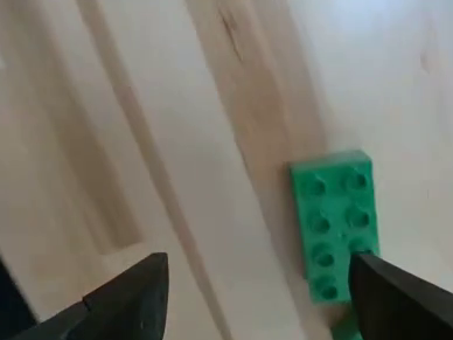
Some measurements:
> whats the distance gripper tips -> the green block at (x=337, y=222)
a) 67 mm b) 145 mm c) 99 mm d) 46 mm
a) 67 mm
